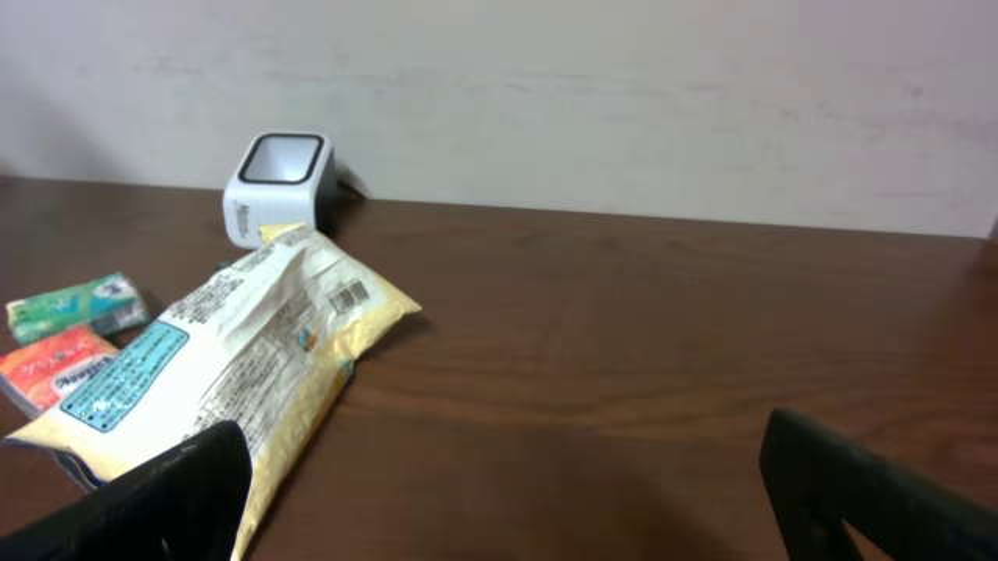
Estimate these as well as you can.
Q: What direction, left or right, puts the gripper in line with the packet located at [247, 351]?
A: Left.
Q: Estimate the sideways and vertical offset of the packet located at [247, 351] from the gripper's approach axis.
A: 5.4in to the left, then 3.1in down.
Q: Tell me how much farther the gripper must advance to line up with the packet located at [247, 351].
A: About 6.4in.
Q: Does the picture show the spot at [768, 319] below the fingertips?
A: No.
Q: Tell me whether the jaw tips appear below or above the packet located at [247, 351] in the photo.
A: Below.
